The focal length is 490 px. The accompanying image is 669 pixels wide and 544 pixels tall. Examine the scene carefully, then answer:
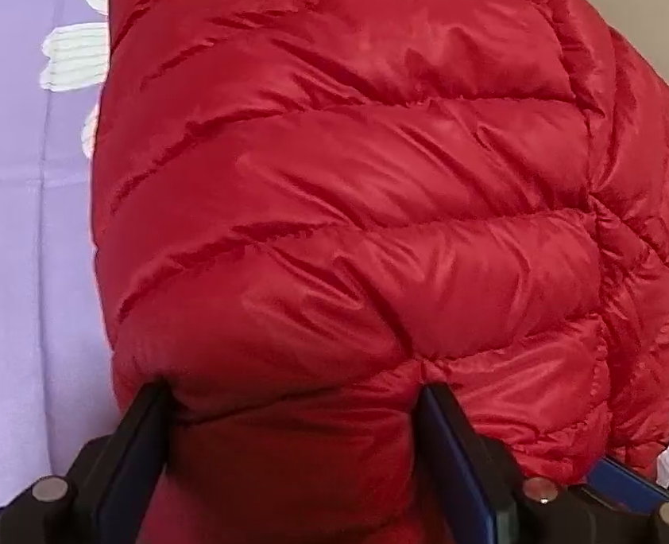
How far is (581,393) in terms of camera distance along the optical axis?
0.121 metres

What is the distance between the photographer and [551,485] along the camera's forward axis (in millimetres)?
77

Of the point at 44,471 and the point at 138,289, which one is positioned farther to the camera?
the point at 44,471

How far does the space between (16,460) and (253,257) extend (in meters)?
0.121

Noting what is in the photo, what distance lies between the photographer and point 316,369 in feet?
0.315

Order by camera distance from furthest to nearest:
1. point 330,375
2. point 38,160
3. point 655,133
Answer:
point 38,160
point 655,133
point 330,375

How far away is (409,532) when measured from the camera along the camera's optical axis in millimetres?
94

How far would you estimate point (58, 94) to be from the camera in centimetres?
22.1

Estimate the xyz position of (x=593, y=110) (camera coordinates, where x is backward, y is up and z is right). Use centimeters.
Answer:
(-12.1, 4.6, 7.5)

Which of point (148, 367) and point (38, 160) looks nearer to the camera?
point (148, 367)

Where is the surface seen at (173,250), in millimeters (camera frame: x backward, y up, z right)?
(-102, 5, -35)

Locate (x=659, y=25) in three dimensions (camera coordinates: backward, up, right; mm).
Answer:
(-734, 490, 666)

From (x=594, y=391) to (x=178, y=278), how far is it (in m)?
0.117

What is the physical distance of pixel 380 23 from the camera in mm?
107

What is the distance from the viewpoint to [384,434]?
0.099 metres

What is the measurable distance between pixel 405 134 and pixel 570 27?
0.235 ft

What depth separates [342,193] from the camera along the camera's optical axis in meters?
0.100

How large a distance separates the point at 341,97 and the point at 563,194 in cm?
6.3

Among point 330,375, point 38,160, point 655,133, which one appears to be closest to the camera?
point 330,375

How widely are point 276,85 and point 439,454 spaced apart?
3.41 inches

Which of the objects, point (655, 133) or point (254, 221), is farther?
point (655, 133)

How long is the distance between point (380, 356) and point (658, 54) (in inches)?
40.37

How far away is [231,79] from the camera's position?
10.5 cm
